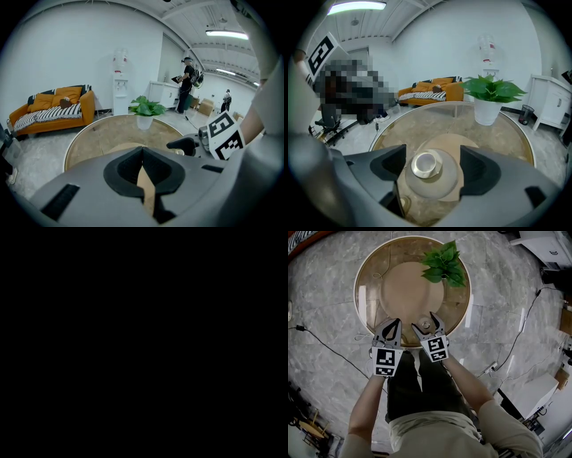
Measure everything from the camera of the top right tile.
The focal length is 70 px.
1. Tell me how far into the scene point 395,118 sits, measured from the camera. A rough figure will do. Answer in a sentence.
The distance from the camera to point 395,118 comes out to 1.6 meters.
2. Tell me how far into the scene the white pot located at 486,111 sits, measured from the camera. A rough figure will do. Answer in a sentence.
The distance from the camera to the white pot located at 486,111 comes out to 0.2 meters.
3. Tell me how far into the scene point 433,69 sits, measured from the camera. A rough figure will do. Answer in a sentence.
The distance from the camera to point 433,69 comes out to 1.6 meters.
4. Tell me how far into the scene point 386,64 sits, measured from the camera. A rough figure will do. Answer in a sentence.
The distance from the camera to point 386,64 comes out to 2.0 meters.
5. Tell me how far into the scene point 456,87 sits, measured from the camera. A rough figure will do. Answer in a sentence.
The distance from the camera to point 456,87 comes out to 1.0 meters.
